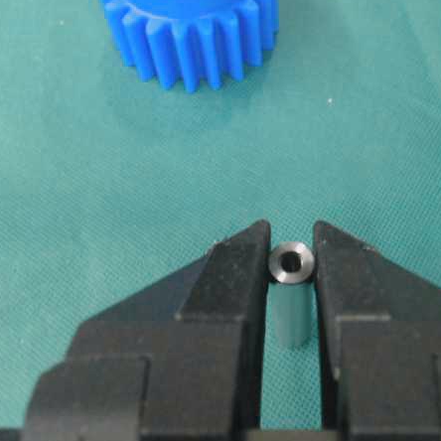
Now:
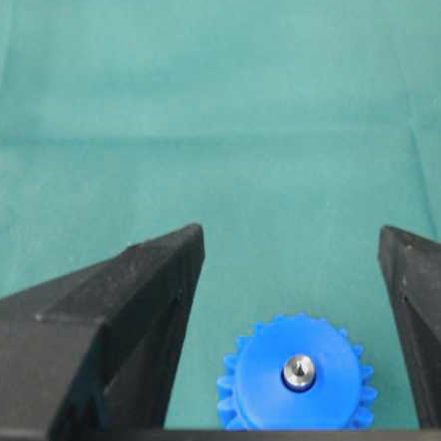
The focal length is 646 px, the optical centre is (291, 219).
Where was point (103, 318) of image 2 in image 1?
on the gripper
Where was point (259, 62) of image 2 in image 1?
out of view
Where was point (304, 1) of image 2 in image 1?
out of view
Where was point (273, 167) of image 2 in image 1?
out of view
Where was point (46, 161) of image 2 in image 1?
out of view
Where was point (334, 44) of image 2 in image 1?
out of view
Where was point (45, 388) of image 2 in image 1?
on the gripper
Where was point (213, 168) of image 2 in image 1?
out of view
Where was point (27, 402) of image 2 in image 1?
on the gripper
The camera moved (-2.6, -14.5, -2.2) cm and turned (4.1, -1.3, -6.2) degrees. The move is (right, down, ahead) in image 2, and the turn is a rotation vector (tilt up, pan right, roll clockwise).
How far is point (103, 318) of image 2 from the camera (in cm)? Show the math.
Match in image 1: it moves with the camera, so can't triangulate
Depth by eye ~ 9.8 cm
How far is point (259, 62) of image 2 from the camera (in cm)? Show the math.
Match in image 1: out of view, so can't triangulate
Depth by eye ~ 40.1 cm
